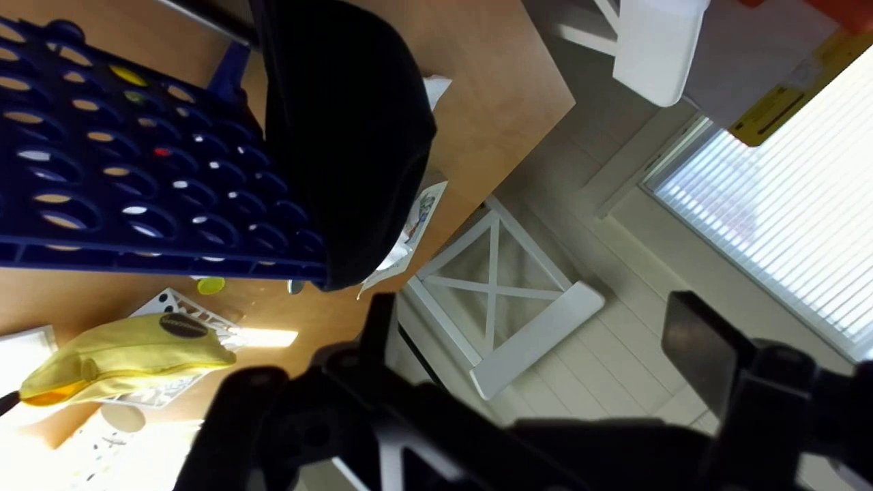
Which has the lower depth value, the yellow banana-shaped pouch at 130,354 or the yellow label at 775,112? the yellow banana-shaped pouch
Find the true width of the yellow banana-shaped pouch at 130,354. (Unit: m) 0.085 m
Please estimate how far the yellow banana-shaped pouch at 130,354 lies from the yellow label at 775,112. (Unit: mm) 1465 mm
